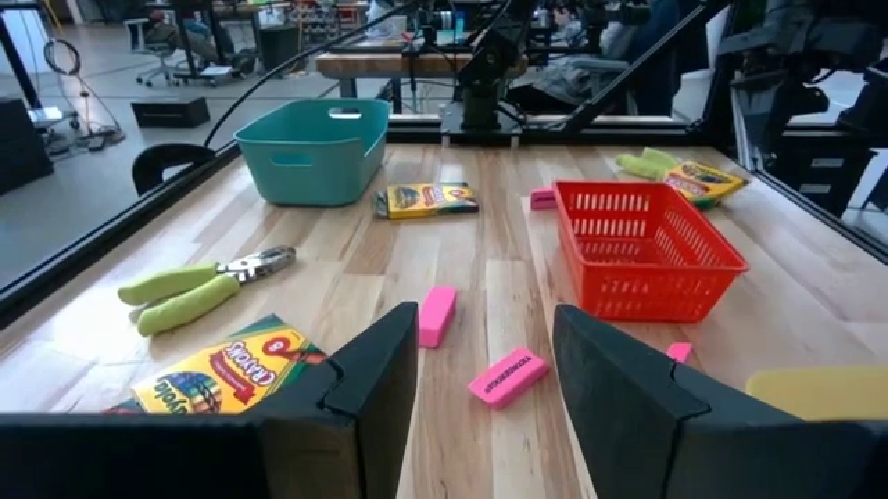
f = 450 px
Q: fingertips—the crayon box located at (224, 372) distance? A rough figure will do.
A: 24 cm
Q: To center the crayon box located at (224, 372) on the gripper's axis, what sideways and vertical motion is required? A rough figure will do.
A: 15 cm to the left, 11 cm down
